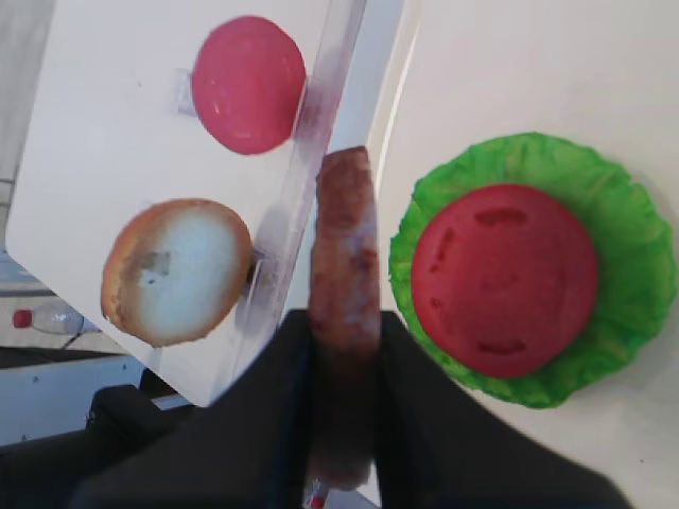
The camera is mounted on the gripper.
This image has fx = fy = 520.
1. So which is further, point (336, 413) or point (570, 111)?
point (570, 111)
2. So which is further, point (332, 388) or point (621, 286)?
point (621, 286)
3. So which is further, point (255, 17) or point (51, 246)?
point (51, 246)
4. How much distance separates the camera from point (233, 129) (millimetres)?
302
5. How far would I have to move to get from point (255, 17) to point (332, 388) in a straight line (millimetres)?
256
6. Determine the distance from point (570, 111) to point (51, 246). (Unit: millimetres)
538
